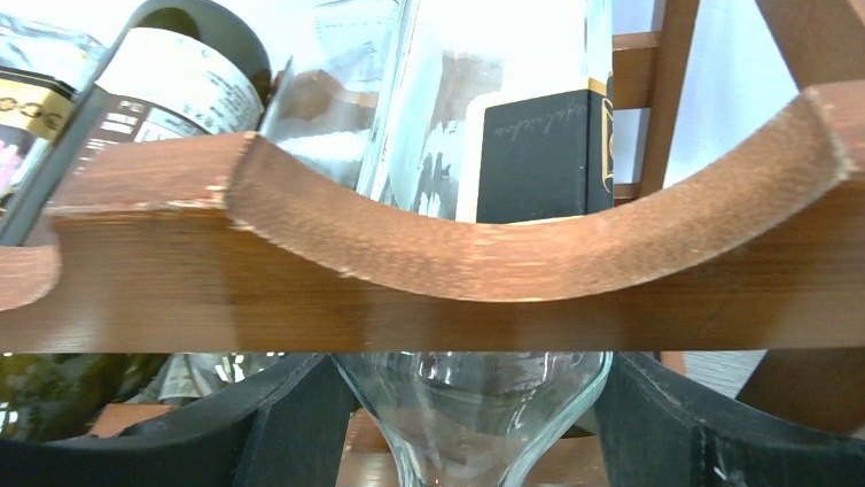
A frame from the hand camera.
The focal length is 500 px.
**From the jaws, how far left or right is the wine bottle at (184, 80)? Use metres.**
That's 0.133 m left.

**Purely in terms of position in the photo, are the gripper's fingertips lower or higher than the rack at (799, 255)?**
The gripper's fingertips are lower in the photo.

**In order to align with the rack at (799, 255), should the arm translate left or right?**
right

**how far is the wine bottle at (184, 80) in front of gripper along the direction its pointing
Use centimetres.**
I'd say 13.4 cm.

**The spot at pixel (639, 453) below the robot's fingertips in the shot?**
Yes.

